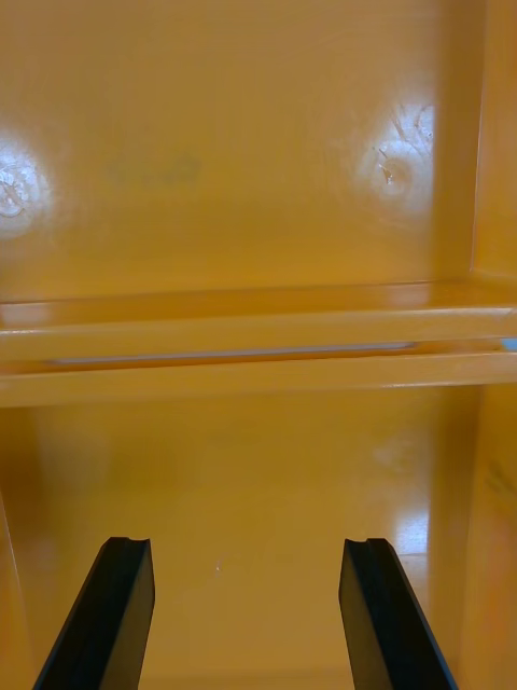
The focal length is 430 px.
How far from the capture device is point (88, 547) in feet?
0.898

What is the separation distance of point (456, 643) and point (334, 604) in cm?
9.0

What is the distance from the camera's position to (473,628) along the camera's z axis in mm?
274

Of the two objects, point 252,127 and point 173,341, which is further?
point 252,127

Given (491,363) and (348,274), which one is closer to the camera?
(491,363)

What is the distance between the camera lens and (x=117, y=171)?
22.4 centimetres

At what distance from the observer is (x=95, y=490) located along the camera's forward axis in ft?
0.869

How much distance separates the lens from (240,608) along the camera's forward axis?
288 mm

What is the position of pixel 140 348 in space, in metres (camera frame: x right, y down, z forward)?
(-0.046, 0.002, 0.182)

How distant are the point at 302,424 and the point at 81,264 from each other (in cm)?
15.7

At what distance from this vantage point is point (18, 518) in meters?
0.267

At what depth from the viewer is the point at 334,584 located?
28.5 cm

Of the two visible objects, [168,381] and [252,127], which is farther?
[252,127]

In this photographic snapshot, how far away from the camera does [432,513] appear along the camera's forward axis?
27.3 cm

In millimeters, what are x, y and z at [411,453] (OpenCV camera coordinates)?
(101, 68, 264)

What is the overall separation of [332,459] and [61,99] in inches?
9.86

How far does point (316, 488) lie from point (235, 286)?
136 millimetres
